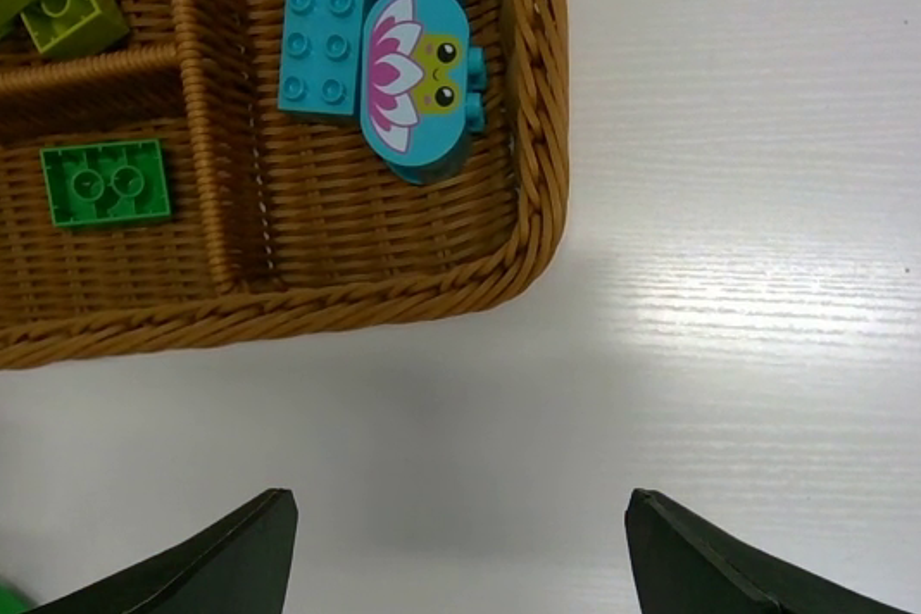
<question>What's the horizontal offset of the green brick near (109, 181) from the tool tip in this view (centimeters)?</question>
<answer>Left: 15.1 cm</answer>
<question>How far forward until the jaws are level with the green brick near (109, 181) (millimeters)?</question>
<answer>182 mm</answer>
